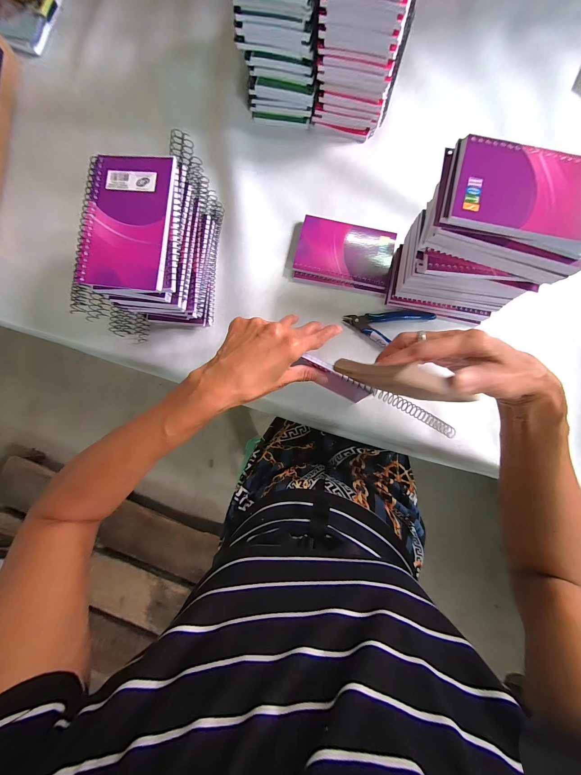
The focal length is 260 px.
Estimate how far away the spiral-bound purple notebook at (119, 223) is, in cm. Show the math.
Opposite edges: (134, 156), (117, 290)
True span ~ 13.3 cm
Span in the image = sqrt((134 - 117)**2 + (290 - 156)**2) = 135 px
Depth = focal length * true span / span in the image = 260 * 13.3 / 135 = 25.6 cm
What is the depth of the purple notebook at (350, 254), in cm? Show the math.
Opposite edges: (296, 245), (391, 265)
True span ~ 13.5 cm
Span in the image = sqrt((391 - 296)**2 + (265 - 245)**2) = 97 px
Depth = focal length * true span / span in the image = 260 * 13.5 / 97 = 36.2 cm
